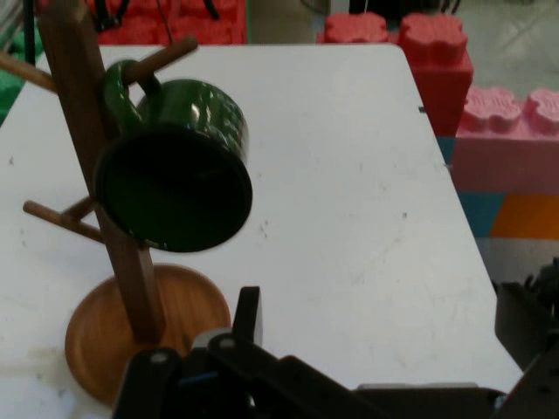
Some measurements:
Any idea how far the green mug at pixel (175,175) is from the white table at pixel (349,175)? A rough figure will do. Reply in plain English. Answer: The estimated distance from the white table at pixel (349,175) to the green mug at pixel (175,175) is 35 centimetres.
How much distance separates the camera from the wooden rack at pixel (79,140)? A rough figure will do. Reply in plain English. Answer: Relative to the camera, the wooden rack at pixel (79,140) sits at a depth of 32 centimetres.
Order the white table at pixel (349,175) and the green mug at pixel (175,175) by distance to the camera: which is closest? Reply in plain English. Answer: In the comparison between the white table at pixel (349,175) and the green mug at pixel (175,175), the closer to the camera is the green mug.
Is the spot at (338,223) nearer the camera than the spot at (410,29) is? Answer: yes
